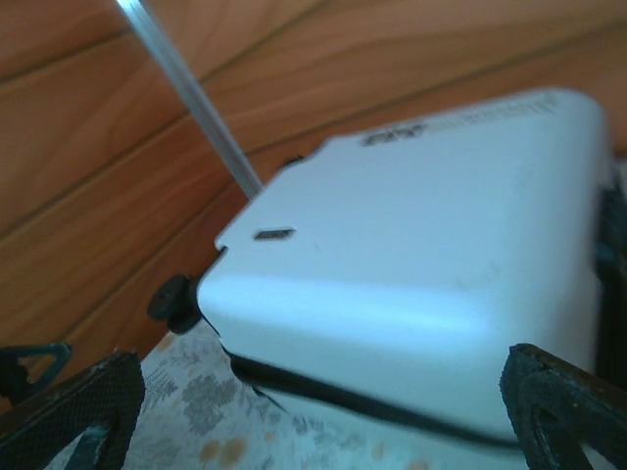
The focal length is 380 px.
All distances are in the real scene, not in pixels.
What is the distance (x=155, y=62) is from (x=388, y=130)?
0.682m

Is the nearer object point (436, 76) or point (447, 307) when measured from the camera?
point (447, 307)

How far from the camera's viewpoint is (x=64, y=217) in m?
0.727

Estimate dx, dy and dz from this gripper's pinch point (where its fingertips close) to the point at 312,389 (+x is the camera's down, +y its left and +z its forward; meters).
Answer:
(0.098, 0.005, 0.234)

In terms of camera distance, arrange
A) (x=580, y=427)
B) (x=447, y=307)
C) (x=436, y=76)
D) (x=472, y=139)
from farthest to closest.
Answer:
1. (x=436, y=76)
2. (x=472, y=139)
3. (x=447, y=307)
4. (x=580, y=427)

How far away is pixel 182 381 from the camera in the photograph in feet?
2.027

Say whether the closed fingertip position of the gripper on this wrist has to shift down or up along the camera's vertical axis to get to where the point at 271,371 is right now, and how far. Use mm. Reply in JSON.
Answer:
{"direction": "down", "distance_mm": 93}

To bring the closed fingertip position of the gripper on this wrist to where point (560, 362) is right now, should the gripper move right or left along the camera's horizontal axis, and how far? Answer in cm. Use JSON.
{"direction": "right", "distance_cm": 4.9}

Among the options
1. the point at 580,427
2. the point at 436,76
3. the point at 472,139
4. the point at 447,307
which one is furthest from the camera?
the point at 436,76

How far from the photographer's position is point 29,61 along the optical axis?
2.279 ft

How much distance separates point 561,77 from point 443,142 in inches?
13.10

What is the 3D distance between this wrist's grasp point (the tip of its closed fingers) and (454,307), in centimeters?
12.5

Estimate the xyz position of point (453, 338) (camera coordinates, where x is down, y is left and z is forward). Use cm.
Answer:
(5.2, -7.2, 19.7)

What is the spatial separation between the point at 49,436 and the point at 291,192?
0.368 meters

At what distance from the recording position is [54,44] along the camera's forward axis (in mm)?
724

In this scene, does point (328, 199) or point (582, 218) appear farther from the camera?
point (328, 199)

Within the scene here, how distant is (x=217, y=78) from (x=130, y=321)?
0.575 metres

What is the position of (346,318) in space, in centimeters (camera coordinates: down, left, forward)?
(5.1, -2.0, 24.5)

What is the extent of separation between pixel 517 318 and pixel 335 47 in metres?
0.631

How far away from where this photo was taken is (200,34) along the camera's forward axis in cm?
81.6

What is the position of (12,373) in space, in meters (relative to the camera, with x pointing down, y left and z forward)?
(0.126, 0.283, 0.353)

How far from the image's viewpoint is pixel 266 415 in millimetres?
477

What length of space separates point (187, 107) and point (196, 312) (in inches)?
28.02

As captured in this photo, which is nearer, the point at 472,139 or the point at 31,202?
the point at 472,139

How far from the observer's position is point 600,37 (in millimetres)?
489

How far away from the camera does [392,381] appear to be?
0.247 meters

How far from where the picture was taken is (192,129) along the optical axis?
36.95 inches
